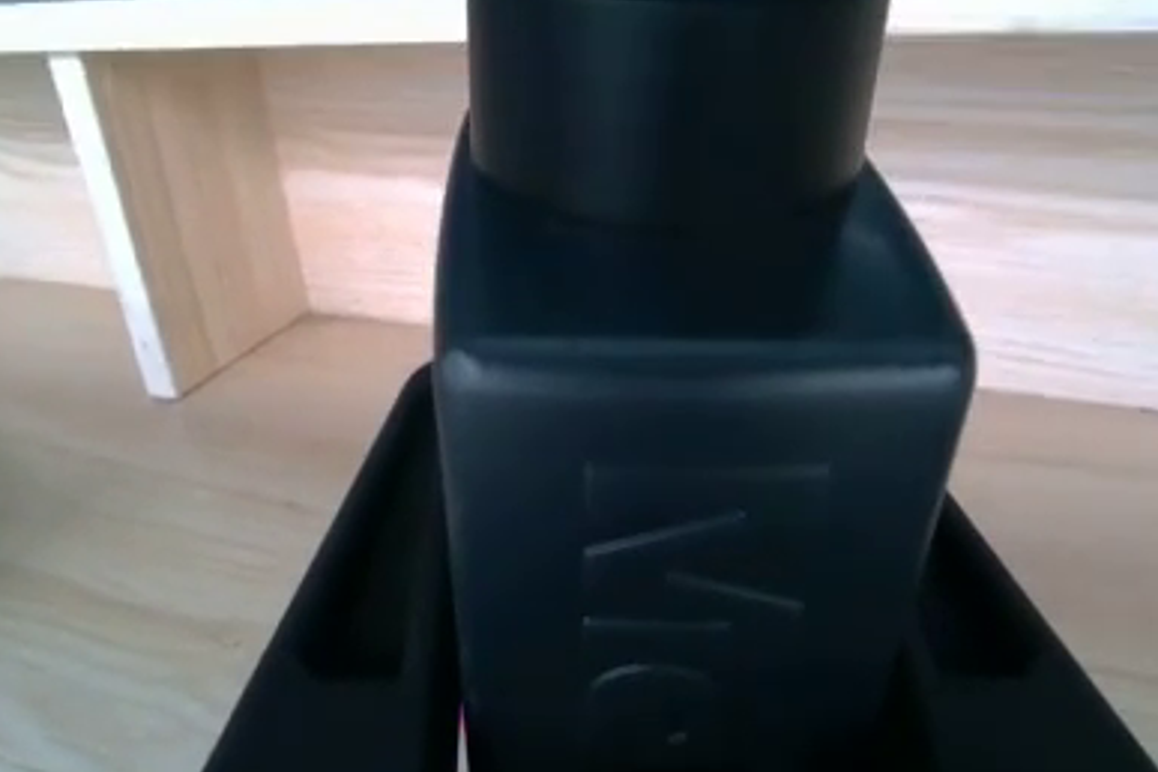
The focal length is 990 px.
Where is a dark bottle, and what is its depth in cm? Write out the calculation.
Position in the image: (701, 357)
Opposite edges: (438, 397), (967, 397)
Apparent span = 967 − 438 = 529 px
Real span ≈ 3.4 cm
Distance from the camera = focal length × real span / apparent span = 990 × 3.4 / 529 = 6.4 cm
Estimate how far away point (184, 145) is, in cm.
42.0
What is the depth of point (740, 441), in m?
0.065
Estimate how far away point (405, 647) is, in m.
0.082
